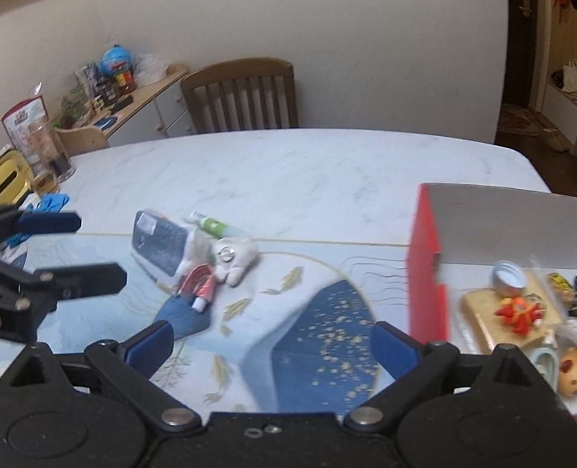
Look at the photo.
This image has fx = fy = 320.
Depth of point (212, 88) minus depth of point (128, 387)?
43.8 inches.
how far is point (371, 459) from point (281, 165) in real life
20.0 inches.
Does point (97, 223) lie beyond 38 inches of the camera?
No.
So how far away from us is point (281, 165) in this picture?
20.7 inches.
what depth is point (264, 64) at
41.3 inches.
Kindly provide the distance between point (97, 223) and point (212, 88).
34.8 inches.
Which one's further back, point (439, 383) or point (371, 459)?
Point (439, 383).
What's the length of the vector from point (128, 387) to point (264, 64)?
46.7 inches.
